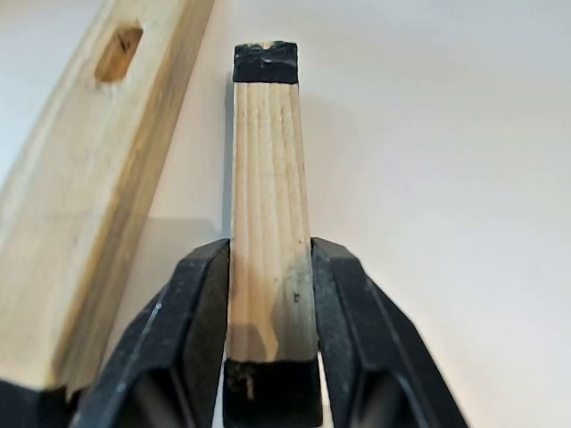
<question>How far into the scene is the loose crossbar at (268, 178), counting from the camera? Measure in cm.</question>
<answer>About 10.3 cm from the camera.</answer>
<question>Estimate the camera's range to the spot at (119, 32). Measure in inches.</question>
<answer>4.4 in from the camera.</answer>
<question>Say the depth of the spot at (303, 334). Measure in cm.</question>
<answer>About 8.3 cm.</answer>
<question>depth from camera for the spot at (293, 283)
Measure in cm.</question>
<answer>Around 8.9 cm.</answer>
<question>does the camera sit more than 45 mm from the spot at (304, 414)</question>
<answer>Yes.</answer>
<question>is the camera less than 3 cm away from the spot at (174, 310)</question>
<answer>No.</answer>
